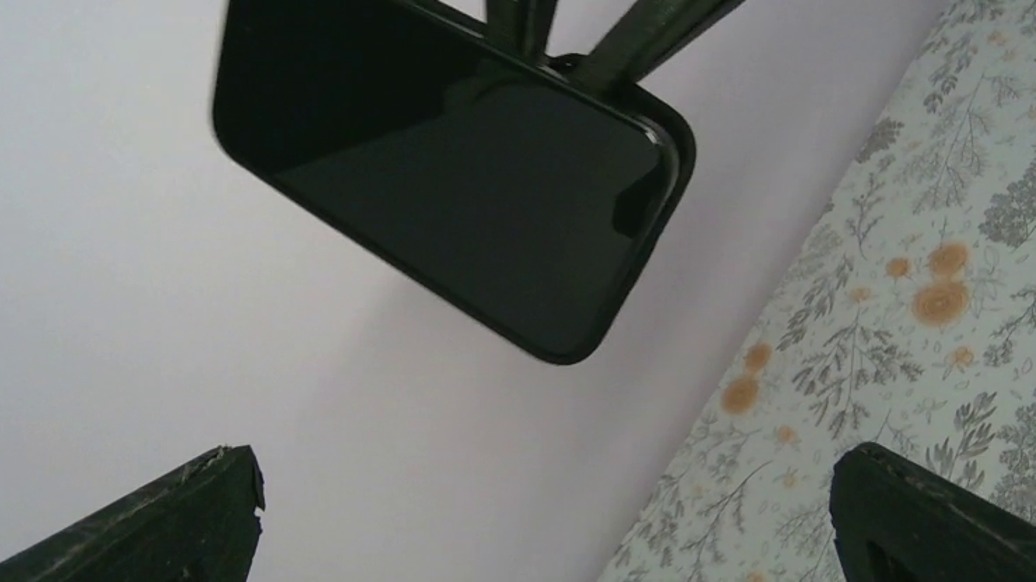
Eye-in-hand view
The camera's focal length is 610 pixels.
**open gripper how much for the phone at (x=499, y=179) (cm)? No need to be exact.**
8 centimetres

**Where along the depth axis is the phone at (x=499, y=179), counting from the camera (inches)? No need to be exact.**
6 inches

